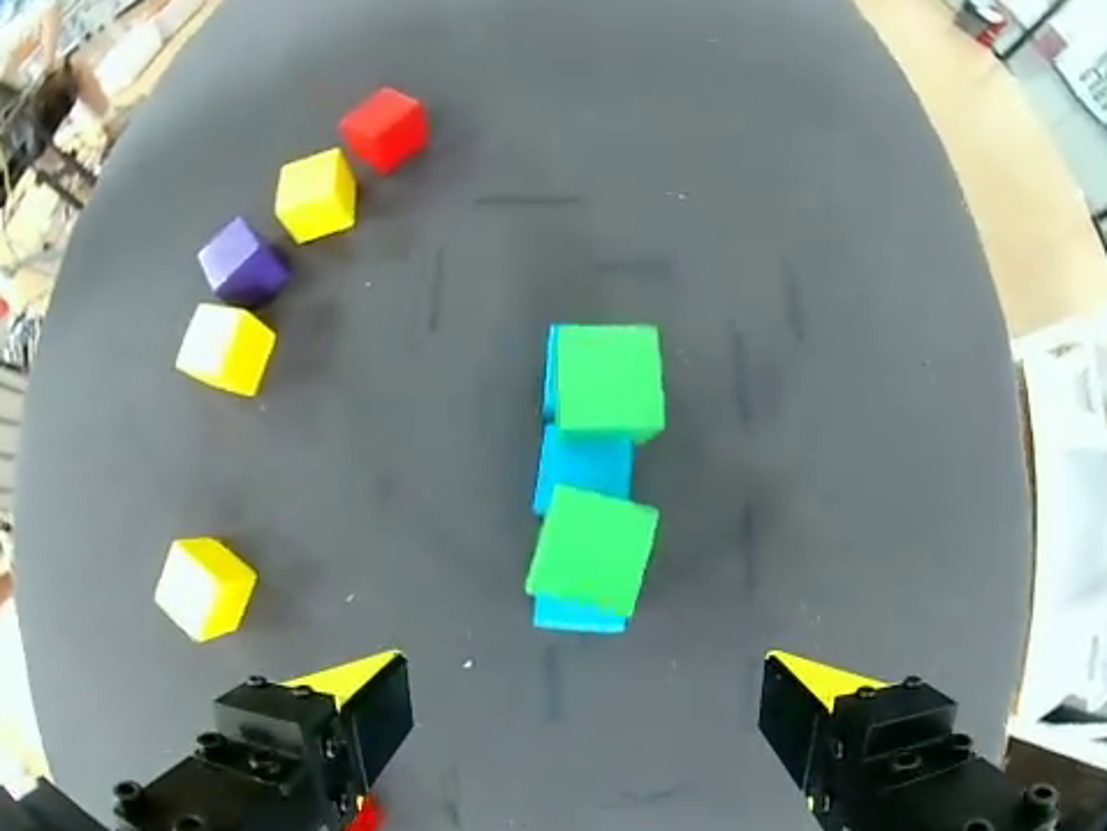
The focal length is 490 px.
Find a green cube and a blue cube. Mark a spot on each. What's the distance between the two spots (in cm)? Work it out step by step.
Green cube: at (596, 540), depth ≈ 13.1 cm
Blue cube: at (584, 464), depth ≈ 16.0 cm
Offset across the image ≈ 2.2 cm
Depth offset = 16.0 − 13.1 = 2.9 cm
Straight-line distance = √(offset across the image² + depth offset²) = √(2.2² + 2.9²) = 3.6 cm
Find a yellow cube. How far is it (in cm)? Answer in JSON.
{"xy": [313, 197], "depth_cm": 15.6}
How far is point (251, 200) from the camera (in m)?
0.18
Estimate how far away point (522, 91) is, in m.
0.20
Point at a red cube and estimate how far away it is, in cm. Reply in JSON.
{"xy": [385, 128], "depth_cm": 16.3}
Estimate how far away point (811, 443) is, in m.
0.20
